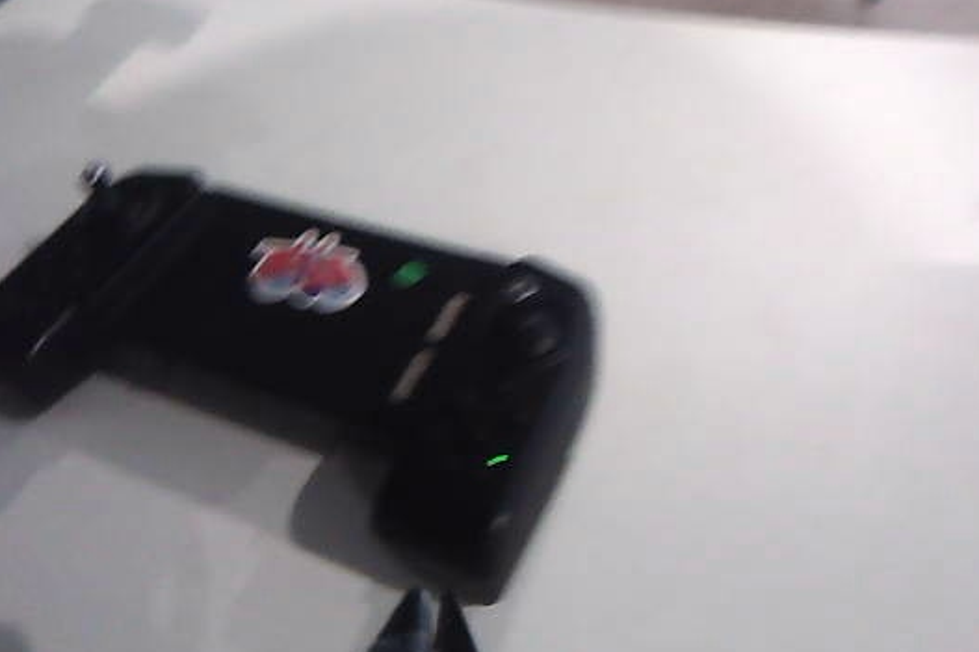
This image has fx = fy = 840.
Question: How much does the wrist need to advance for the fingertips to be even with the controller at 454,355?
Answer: 0.154 m

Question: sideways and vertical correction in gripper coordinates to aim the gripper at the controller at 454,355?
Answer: 0.012 m left and 0.082 m down

